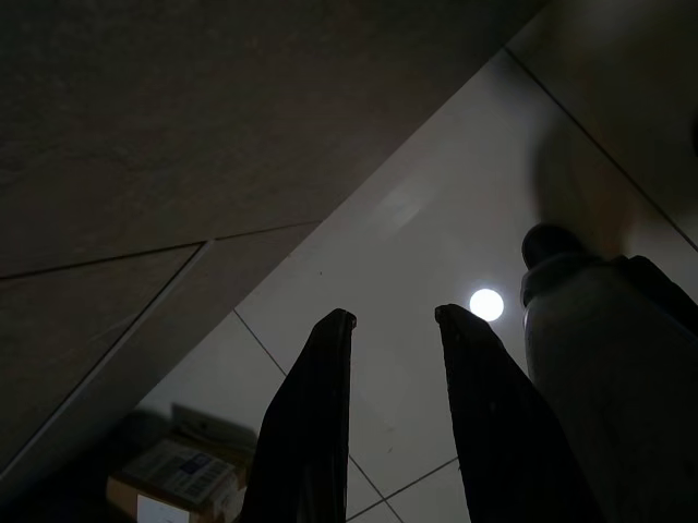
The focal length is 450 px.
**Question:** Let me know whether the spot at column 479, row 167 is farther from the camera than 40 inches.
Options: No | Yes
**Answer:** No

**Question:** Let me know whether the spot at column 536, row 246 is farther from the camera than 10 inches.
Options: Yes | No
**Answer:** Yes

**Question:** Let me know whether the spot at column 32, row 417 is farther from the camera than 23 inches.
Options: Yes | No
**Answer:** No

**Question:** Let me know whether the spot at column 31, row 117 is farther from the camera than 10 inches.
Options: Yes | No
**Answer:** No

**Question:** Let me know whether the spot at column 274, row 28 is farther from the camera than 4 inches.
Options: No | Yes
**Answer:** Yes

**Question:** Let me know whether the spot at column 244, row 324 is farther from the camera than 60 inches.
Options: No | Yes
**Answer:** No

